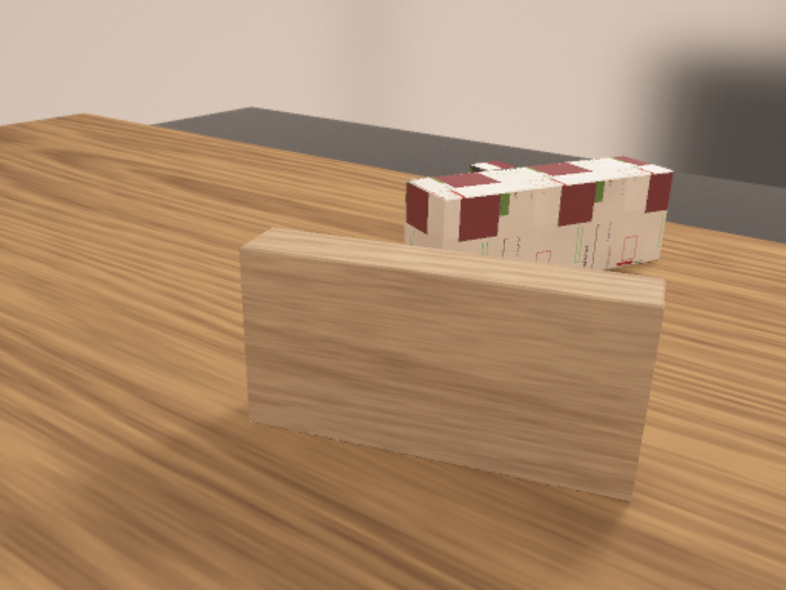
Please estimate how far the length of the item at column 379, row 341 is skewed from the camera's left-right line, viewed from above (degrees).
19
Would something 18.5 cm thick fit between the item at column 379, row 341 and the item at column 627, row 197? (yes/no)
no
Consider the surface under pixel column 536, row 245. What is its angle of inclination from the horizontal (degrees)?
90
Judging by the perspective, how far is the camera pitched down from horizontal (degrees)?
23
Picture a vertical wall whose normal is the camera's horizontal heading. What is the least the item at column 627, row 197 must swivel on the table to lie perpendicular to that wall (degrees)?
62
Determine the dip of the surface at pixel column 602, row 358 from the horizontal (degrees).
90
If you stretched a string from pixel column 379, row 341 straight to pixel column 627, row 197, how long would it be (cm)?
24.9
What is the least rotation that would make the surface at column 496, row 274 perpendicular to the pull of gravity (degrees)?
1
